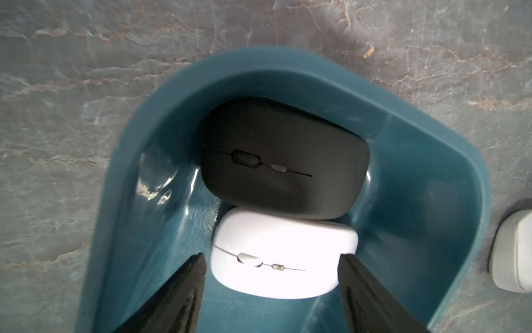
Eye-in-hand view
Only counting the approach direction, the black mouse seen at (285,161) is forward of the fingertip plane by 3.2 centimeters.
To line up with the storage box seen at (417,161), the gripper must shift right.
Seen from the wrist camera, the white mouse seen at (283,244) is offset from the fingertips by 0.9 centimeters right.
The remaining forward travel before the fingers are even with the storage box is 3.0 centimeters.
Seen from the wrist camera, the black mouse seen at (285,161) is offset from the fingertips by 1.0 centimeters right.
